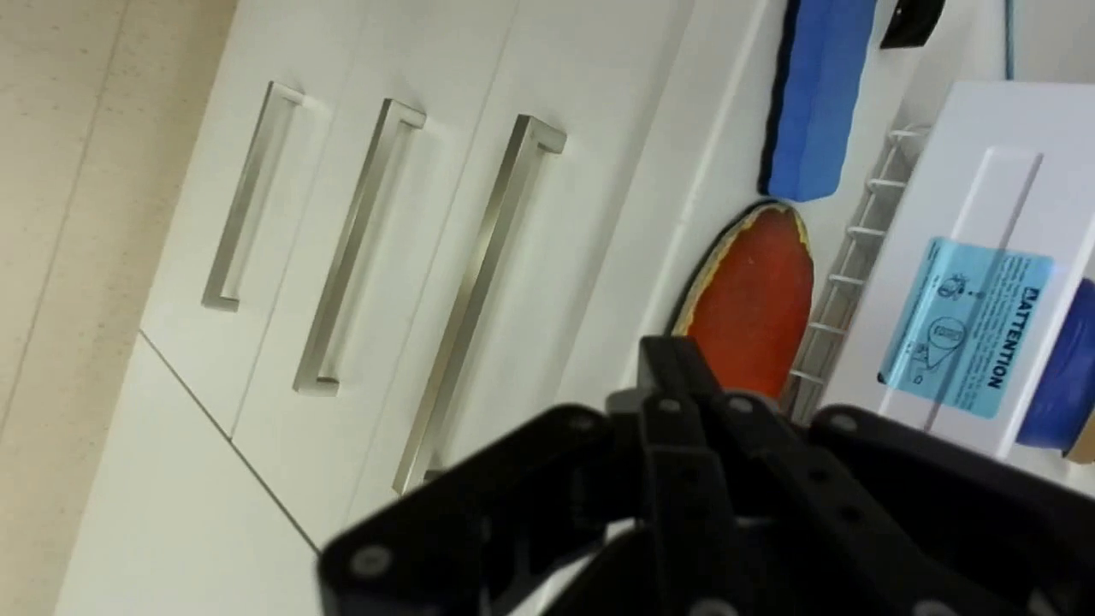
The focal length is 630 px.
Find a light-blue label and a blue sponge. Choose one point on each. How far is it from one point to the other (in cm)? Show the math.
Light-blue label: at (952, 353), depth ≈ 36.6 cm
Blue sponge: at (823, 121), depth ≈ 31.9 cm
Gap in the image plane ≈ 15.5 cm
Depth gap = 36.6 - 31.9 = 4.7 cm
Total distance = √(gap in the image plane² + depth gap²) = √(15.5² + 4.7²) = 16.2 cm
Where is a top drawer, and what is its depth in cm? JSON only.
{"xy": [291, 39], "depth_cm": 74.5}
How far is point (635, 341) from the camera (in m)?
0.301
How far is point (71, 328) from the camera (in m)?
0.934
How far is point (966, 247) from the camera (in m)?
0.376
